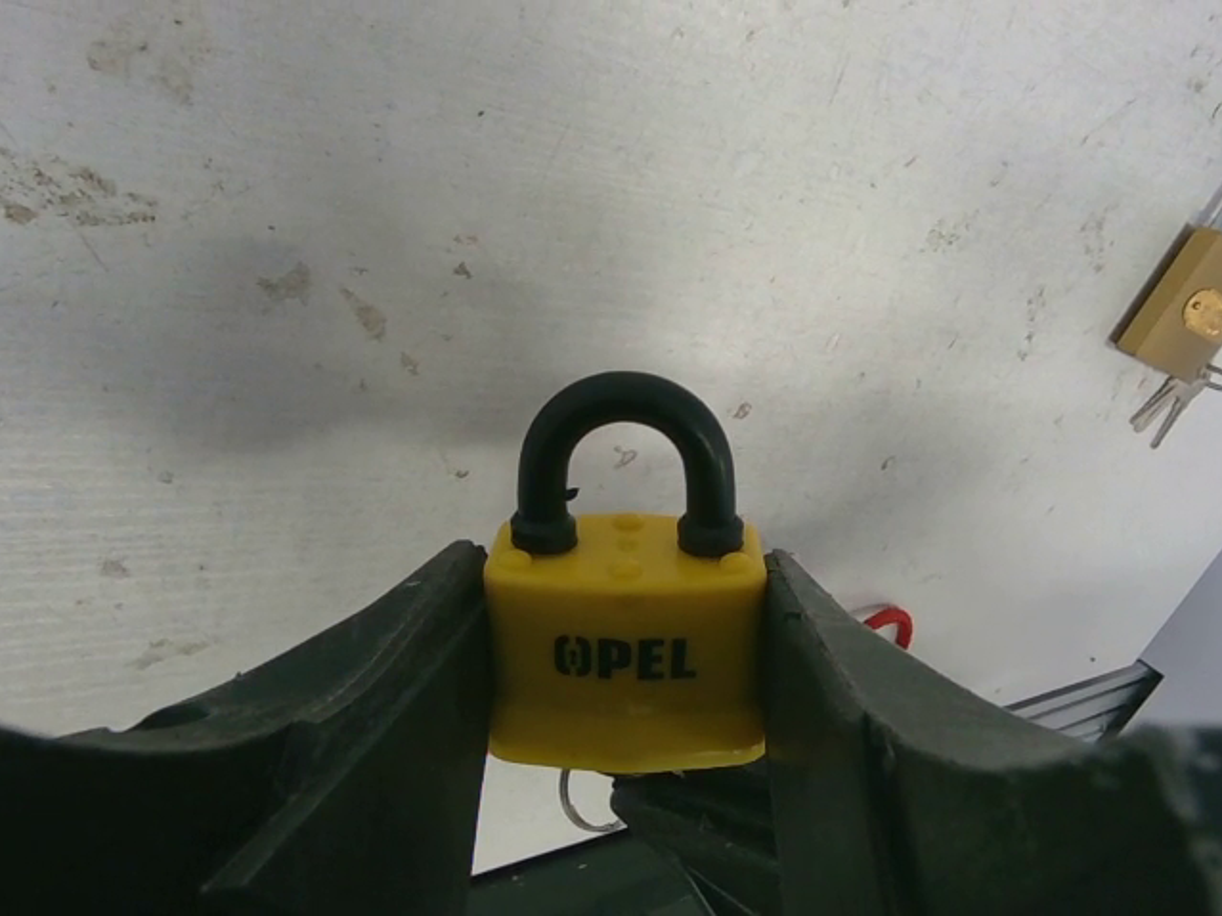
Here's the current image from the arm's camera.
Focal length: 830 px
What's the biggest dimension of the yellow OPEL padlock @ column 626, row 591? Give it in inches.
About 2.4 inches, I think.
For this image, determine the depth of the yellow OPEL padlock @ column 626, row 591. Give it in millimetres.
I'd estimate 120 millimetres.
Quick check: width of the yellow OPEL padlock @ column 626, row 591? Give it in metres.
About 0.042 metres, judging by the image.
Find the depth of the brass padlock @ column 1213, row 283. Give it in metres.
That's 0.304 metres.
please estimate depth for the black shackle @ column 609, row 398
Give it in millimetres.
120 millimetres, roughly.
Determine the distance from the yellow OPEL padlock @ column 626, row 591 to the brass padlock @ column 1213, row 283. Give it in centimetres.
Approximately 29.3 centimetres.
